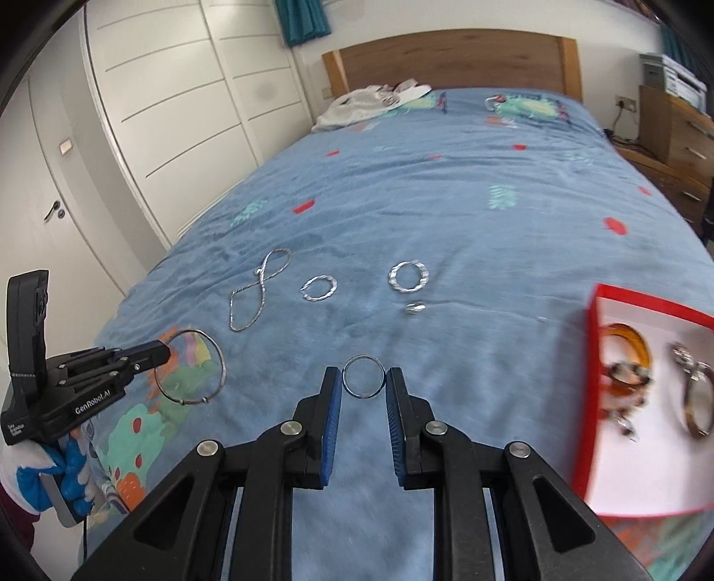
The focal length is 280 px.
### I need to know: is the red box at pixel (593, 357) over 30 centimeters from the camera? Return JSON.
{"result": false}

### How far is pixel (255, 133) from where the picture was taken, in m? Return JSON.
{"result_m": 1.267}

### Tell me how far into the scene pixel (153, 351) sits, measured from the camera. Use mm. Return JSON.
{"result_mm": 180}

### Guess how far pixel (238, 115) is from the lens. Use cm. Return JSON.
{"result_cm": 112.1}

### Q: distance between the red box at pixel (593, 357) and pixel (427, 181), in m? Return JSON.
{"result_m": 0.404}

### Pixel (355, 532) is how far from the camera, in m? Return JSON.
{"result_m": 0.143}

